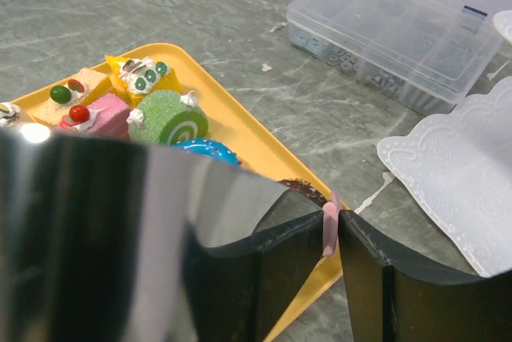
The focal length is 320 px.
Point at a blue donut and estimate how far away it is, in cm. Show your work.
Position in the image: (215, 148)
Opposite edges: (183, 141), (237, 157)
Size in pixels = √((237 - 183)² + (157 - 141)²) = 56 px
Physical size ≈ 4.6 cm
Distance = focal length · physical size / size in pixels = 320 · 4.6 / 56 = 26.3 cm
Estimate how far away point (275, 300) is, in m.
0.085
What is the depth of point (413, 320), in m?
0.063
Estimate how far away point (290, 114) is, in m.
0.317
